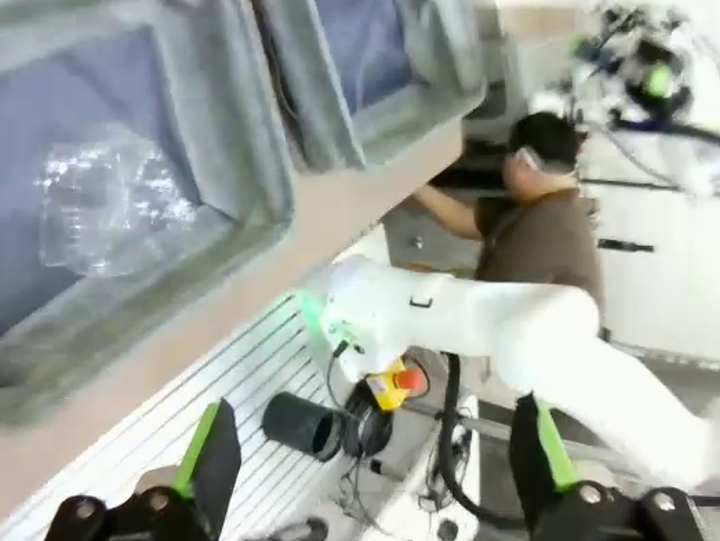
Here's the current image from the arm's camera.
Operator: In this image, is the spot at (415, 91) over 920 millimeters away from the camera?
A) Yes
B) No
Robot: B)
Operator: So how far is the spot at (266, 345) from the spot at (706, 376)?
A) 23125 millimeters
B) 6694 millimeters
C) 12442 millimeters
D) 3601 millimeters
Robot: D)
Operator: Report the depth value at the spot at (647, 302).
A) 5368 millimeters
B) 3080 millimeters
Robot: B)
Operator: Calculate the distance from the spot at (415, 91) to the spot at (647, 302).
A) 5214 millimeters
B) 3133 millimeters
Robot: B)
Operator: The spot at (418, 7) from the spot at (126, 127), distance?
A) 414 millimeters
B) 191 millimeters
Robot: A)
